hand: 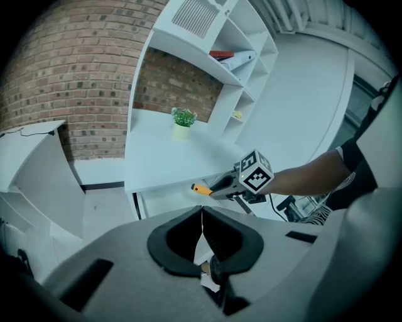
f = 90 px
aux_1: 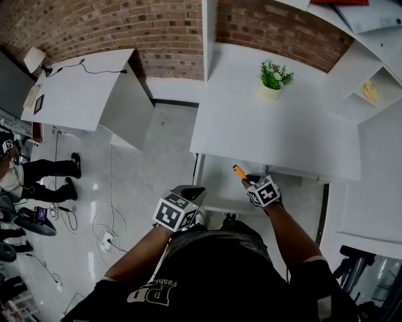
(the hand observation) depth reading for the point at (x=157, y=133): 532 mm
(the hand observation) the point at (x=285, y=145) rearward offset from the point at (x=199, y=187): 552 mm
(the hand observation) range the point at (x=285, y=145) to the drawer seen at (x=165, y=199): 1229 mm
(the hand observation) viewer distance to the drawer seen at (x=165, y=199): 437 mm
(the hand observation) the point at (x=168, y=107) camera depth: 732 mm
